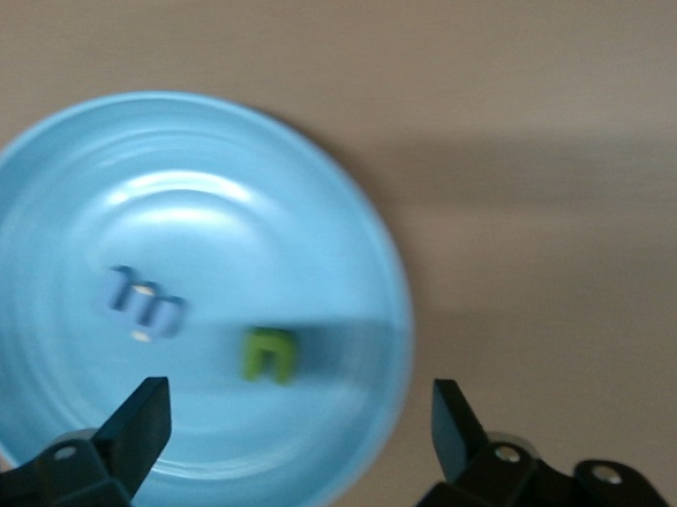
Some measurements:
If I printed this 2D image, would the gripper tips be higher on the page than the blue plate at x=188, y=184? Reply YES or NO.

NO

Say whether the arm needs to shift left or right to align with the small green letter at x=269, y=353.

left

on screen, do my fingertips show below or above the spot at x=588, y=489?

above

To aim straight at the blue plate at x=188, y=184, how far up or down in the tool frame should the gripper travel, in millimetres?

up: 81

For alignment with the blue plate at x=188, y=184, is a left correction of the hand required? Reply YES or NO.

YES

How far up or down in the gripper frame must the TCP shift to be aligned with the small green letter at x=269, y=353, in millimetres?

up: 4

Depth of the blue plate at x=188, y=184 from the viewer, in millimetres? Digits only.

198

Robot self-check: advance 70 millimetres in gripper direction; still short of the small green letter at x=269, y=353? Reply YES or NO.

NO

